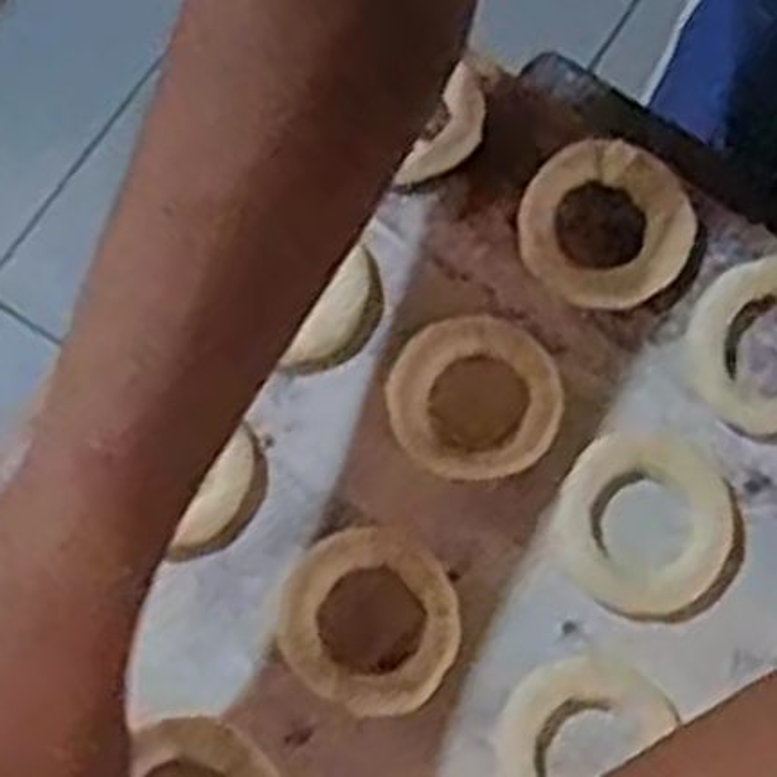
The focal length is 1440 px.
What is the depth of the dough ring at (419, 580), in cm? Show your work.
Edge pixels: (368, 526), (368, 717)
Physical span ≈ 6.3 cm
Span in the image = 717 − 526 = 191 px
Distance from the camera = focal length × physical span / span in the image = 1440 × 6.3 / 191 = 47.5 cm
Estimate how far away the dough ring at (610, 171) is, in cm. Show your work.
Edge pixels: (517, 224), (697, 224)
Physical span ≈ 6.4 cm
Span in the image = 697 − 517 = 180 px
Distance from the camera = focal length × physical span / span in the image = 1440 × 6.4 / 180 = 51.2 cm
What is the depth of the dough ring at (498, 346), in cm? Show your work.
Edge pixels: (384, 397), (564, 397)
Physical span ≈ 6.2 cm
Span in the image = 564 − 384 = 180 px
Distance from the camera = focal length × physical span / span in the image = 1440 × 6.2 / 180 = 49.6 cm
